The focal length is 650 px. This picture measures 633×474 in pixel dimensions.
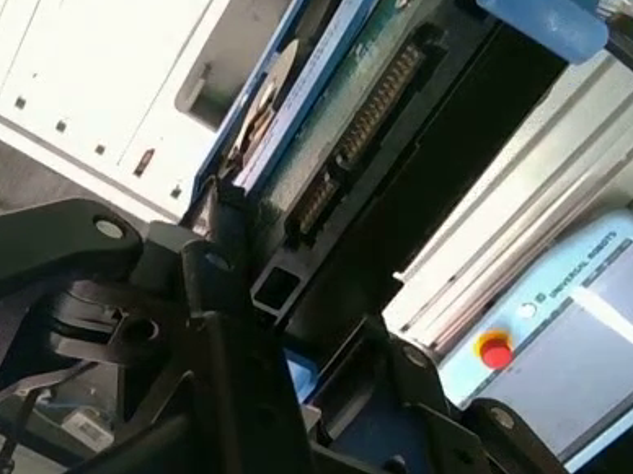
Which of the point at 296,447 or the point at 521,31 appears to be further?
the point at 521,31

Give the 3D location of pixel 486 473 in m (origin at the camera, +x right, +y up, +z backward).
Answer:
(0.025, -0.034, -0.095)

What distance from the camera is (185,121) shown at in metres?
0.577

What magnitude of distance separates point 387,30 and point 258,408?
82 millimetres

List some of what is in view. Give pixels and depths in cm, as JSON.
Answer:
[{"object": "disk", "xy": [364, 82], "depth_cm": 12.7}]

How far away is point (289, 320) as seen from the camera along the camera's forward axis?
131 millimetres

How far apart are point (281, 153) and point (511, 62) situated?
62 millimetres

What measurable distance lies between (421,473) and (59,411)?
189.6cm

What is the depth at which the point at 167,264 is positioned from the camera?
11.5 cm

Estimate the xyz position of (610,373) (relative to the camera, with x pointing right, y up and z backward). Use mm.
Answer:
(301, -142, -693)

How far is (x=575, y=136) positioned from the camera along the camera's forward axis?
603 mm

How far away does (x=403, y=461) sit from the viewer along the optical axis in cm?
9.9

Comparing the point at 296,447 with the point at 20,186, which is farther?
the point at 20,186

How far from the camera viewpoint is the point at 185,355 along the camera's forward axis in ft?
0.308

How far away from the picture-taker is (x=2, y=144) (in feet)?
4.673

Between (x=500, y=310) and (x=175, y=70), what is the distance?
0.375m

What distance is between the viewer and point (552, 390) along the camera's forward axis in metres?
0.699

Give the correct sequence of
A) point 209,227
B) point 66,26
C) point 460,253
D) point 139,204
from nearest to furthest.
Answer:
point 209,227 → point 66,26 → point 139,204 → point 460,253
